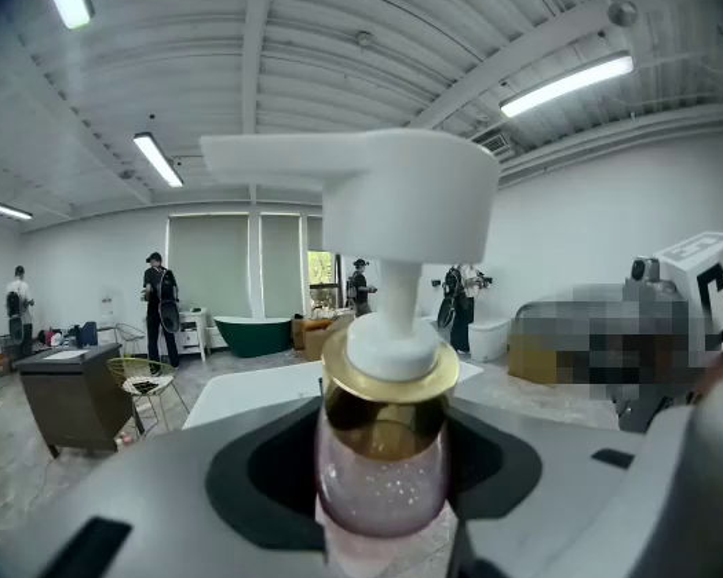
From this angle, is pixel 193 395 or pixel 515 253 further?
pixel 515 253

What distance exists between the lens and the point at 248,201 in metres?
3.463

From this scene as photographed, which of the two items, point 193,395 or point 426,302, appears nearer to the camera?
point 193,395

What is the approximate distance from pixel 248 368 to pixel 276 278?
1.776 meters

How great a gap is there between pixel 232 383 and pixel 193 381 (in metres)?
1.717

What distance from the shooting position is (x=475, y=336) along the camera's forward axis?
7.694ft

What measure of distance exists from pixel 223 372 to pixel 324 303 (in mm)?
2389

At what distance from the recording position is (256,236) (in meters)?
3.601

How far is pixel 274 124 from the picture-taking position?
1834 millimetres

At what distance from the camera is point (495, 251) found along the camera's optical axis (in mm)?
2787

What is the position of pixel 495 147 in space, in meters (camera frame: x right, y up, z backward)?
(1.525, 1.657, -1.888)

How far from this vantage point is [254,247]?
3.582 meters

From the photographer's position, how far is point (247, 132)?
1694mm

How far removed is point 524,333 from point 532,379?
0.488 meters

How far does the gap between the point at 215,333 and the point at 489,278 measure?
15.164 feet

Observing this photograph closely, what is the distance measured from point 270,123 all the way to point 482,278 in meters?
3.415

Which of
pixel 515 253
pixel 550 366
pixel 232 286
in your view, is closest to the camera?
pixel 550 366

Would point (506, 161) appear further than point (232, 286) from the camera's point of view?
No

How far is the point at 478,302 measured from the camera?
3101 millimetres

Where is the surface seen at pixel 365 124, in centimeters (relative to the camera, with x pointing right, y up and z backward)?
(3.2, 182.8, -197.1)

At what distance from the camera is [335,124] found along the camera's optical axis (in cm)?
195.0

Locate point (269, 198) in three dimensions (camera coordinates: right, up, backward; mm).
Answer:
(-1661, 1629, -3434)

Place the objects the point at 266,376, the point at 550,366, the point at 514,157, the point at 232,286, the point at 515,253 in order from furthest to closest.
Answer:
1. the point at 232,286
2. the point at 515,253
3. the point at 514,157
4. the point at 550,366
5. the point at 266,376
